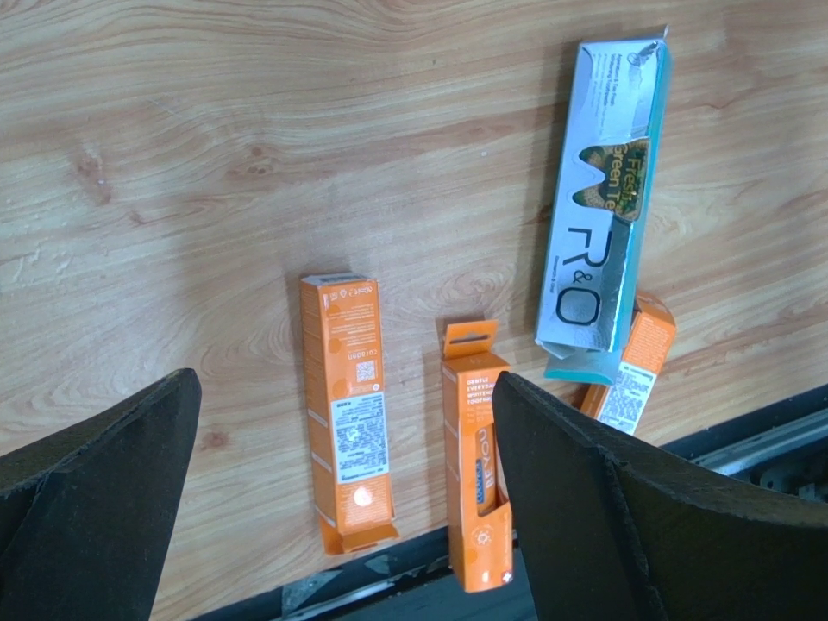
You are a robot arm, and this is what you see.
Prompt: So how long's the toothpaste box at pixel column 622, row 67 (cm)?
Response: around 21.0 cm

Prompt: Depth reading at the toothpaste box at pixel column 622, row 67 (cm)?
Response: around 32.9 cm

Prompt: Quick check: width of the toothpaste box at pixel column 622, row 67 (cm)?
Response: around 5.5 cm

